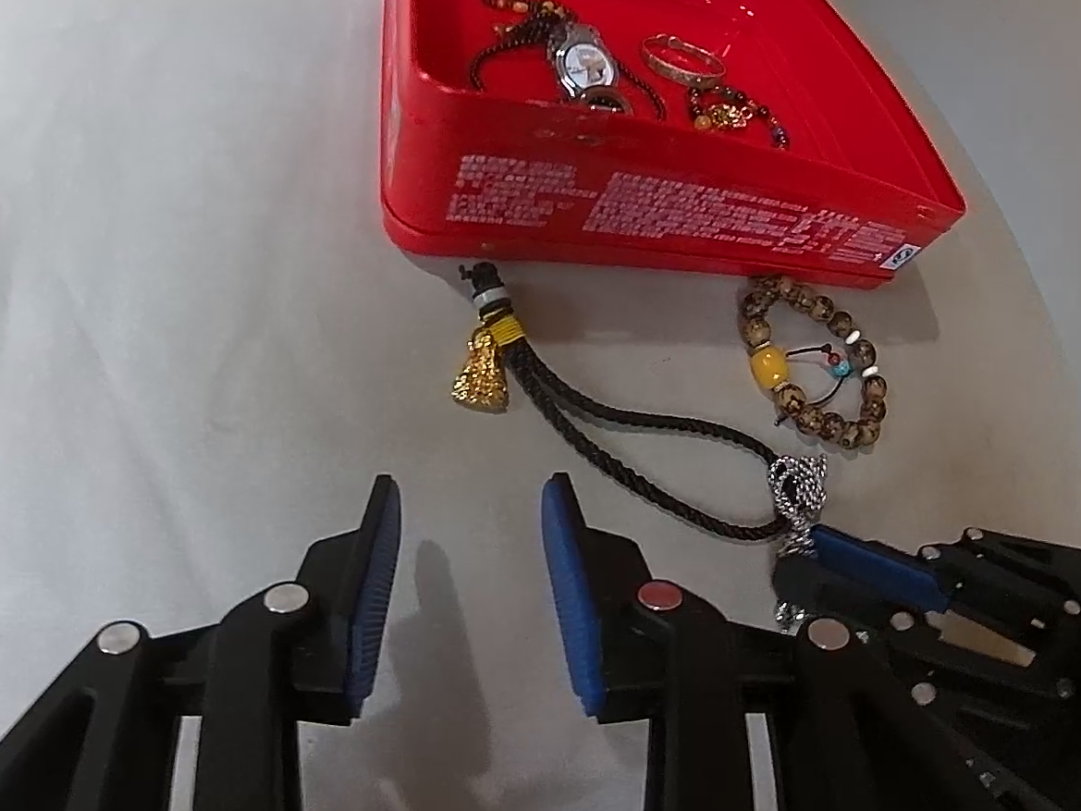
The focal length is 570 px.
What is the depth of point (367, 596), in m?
0.084
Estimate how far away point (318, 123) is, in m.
0.197
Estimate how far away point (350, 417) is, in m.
0.153
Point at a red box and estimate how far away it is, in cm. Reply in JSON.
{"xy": [504, 171], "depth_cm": 14.9}
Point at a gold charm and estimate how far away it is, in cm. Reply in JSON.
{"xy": [478, 387], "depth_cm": 16.2}
